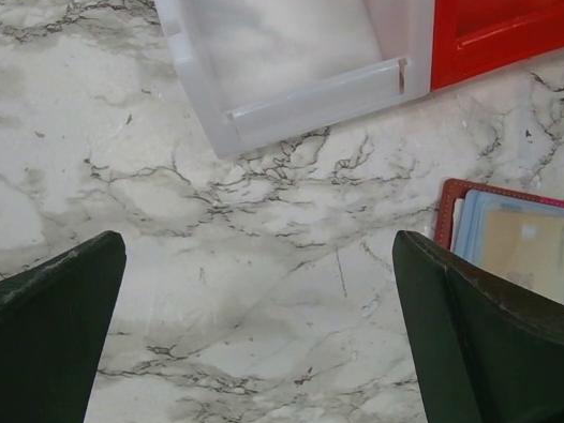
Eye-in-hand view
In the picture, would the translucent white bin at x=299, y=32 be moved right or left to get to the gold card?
right
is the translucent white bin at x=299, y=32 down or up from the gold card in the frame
up
